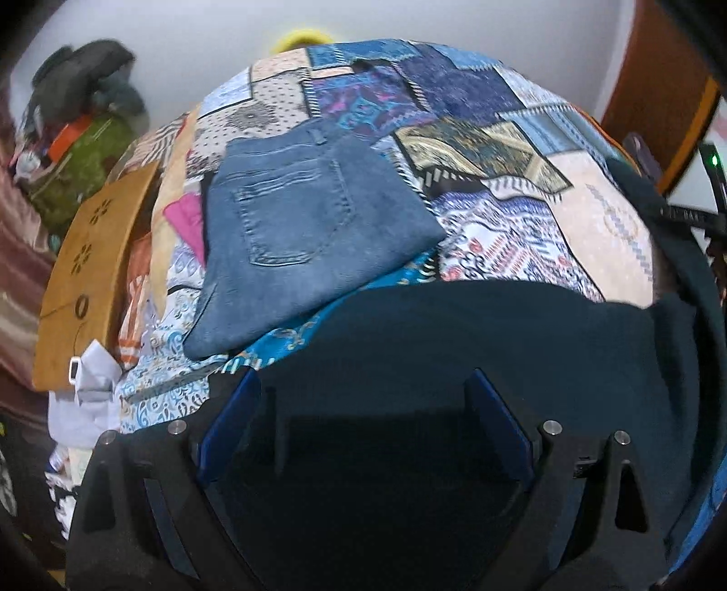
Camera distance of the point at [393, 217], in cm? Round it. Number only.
21

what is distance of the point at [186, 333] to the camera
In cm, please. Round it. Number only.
23

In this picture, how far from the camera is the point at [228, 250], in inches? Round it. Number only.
10

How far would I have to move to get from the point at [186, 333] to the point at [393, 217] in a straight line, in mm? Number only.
216

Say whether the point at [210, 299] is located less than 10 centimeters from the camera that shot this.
no

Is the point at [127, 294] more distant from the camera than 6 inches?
yes

